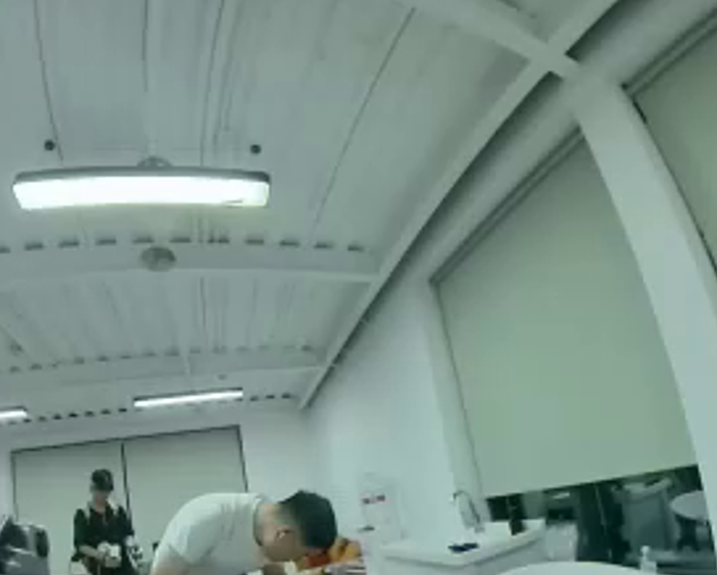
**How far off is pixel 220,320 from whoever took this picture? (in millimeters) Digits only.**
3860

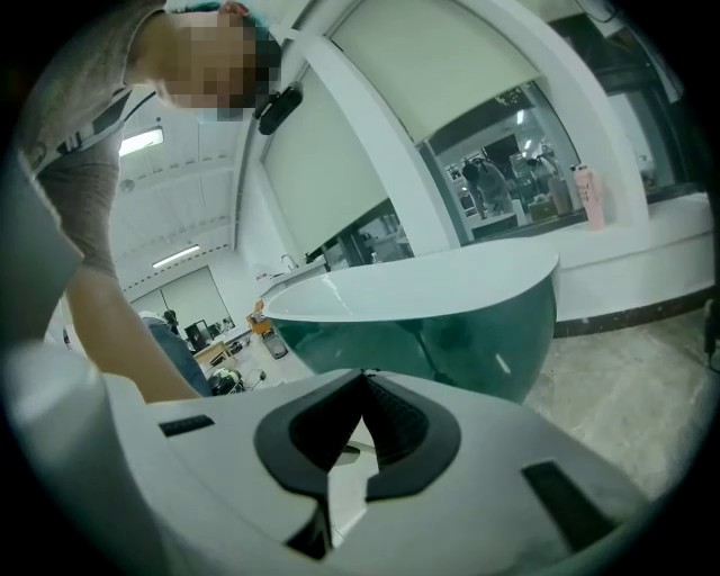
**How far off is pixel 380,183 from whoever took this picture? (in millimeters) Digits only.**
1011

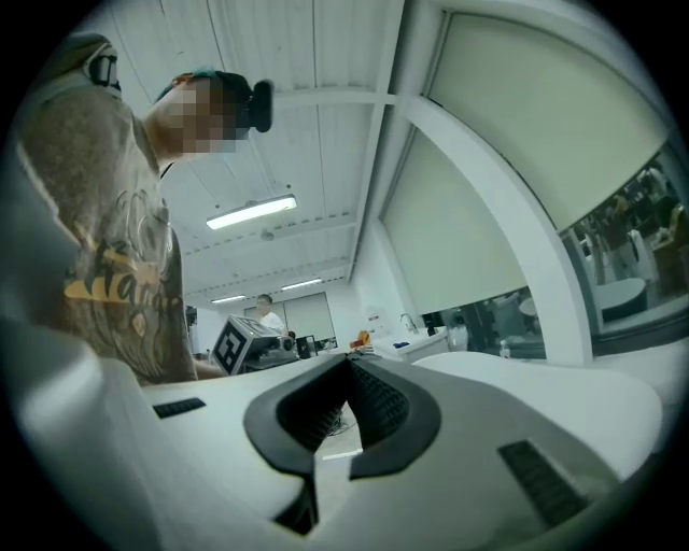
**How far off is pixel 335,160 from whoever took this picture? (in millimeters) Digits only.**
1751

